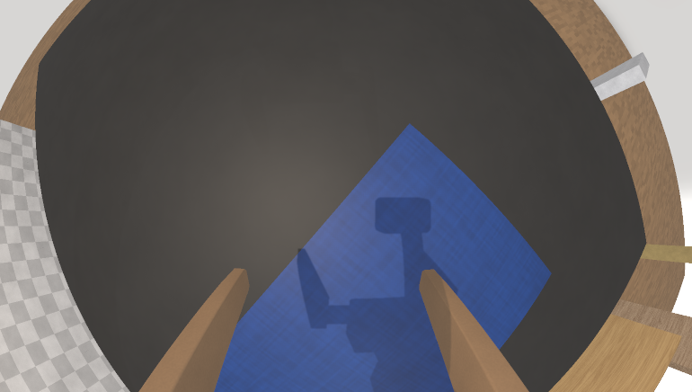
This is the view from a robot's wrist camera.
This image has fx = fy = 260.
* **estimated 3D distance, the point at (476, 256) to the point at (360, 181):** 0.136 meters.
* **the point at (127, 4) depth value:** 0.227 meters.
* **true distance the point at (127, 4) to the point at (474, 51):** 0.541 meters.
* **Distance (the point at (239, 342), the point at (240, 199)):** 0.141 meters.
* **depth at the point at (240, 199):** 0.218 meters.
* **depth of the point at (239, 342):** 0.207 meters.
